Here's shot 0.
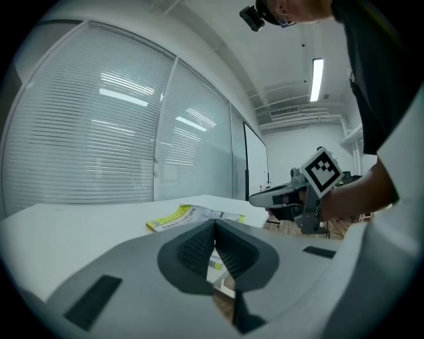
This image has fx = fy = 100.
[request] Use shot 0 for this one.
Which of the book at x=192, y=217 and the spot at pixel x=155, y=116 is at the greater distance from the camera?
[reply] the spot at pixel x=155, y=116
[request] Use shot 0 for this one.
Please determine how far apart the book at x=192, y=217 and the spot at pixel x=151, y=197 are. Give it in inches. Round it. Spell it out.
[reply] seventeen inches
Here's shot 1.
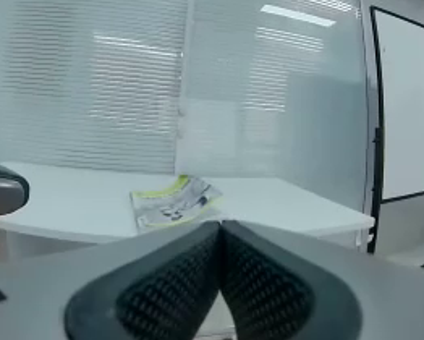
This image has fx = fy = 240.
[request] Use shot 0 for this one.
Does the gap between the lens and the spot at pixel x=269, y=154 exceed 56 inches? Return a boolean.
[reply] true
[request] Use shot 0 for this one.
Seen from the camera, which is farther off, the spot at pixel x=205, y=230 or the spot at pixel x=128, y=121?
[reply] the spot at pixel x=128, y=121
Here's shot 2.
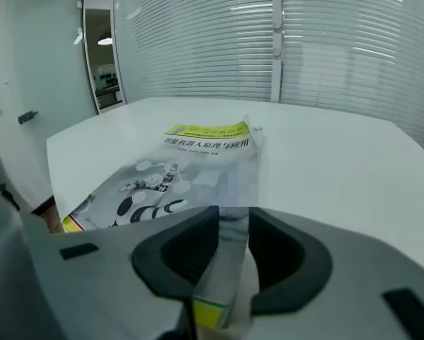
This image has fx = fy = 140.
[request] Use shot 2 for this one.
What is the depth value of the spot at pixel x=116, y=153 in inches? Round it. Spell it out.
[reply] eleven inches
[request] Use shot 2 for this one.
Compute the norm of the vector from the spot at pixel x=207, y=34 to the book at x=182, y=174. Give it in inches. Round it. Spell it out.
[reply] twenty-four inches
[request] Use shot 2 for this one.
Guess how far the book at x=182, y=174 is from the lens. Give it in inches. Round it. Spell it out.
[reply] seven inches
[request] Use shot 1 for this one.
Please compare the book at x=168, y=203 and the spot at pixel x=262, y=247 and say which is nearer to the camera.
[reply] the spot at pixel x=262, y=247
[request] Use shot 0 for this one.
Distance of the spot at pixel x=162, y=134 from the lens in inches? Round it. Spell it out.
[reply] twenty-seven inches
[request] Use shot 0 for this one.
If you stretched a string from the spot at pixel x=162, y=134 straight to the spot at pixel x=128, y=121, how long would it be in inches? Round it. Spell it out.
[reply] ten inches
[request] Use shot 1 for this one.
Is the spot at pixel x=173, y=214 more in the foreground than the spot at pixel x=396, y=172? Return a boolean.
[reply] true
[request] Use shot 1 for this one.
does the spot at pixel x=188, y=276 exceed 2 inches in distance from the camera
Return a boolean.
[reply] true
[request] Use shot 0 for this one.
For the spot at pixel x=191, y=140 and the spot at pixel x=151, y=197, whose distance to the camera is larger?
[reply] the spot at pixel x=191, y=140
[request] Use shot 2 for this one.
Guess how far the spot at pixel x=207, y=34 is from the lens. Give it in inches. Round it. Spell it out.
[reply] seventeen inches
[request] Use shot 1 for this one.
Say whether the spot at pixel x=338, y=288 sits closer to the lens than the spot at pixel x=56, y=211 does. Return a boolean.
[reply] true
